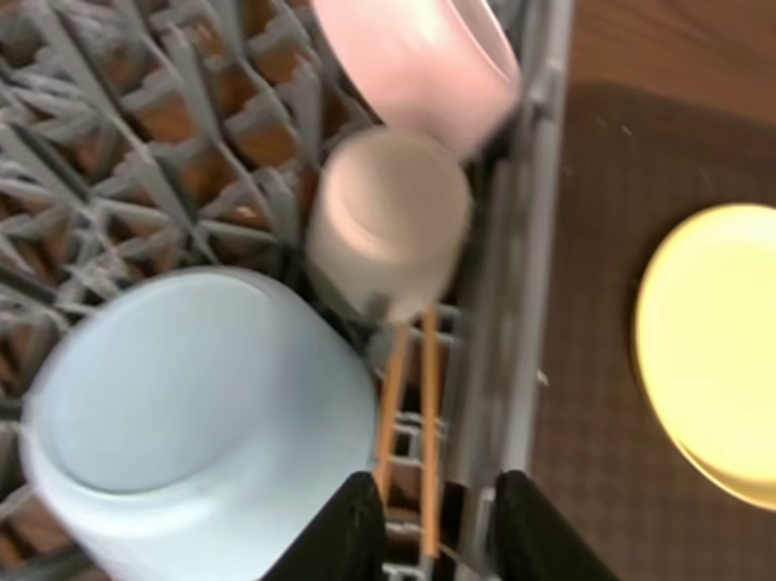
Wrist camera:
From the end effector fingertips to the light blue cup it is 103 mm.
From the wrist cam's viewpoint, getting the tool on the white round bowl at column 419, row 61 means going up.
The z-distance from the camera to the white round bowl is 239 mm.
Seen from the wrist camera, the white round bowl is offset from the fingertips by 5 mm left.
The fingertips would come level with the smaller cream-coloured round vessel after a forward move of 134 mm.
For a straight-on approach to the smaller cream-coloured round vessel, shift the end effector 15 mm left and 8 mm up.
